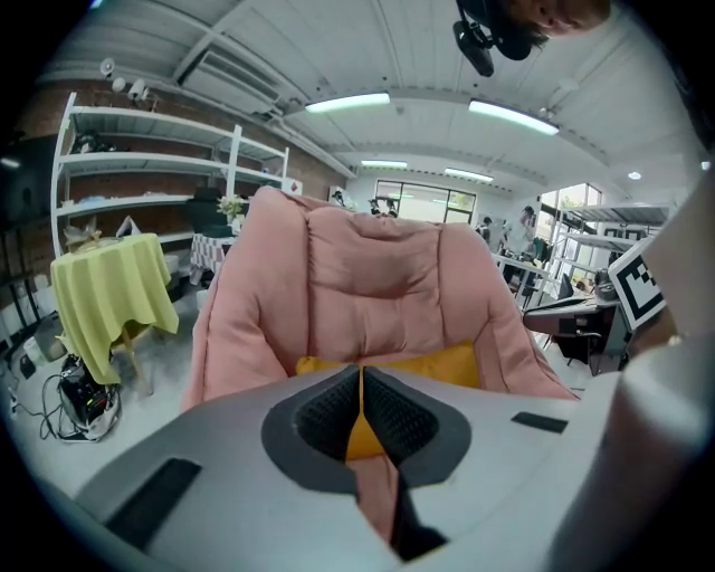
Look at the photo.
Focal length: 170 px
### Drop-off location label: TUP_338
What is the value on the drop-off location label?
TUP_338

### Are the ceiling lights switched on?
Yes, they are on.

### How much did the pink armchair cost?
Can't tell from the photo.

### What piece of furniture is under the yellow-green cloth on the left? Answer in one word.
Table

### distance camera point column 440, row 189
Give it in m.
4.5 m

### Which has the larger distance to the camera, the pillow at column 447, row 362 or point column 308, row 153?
point column 308, row 153

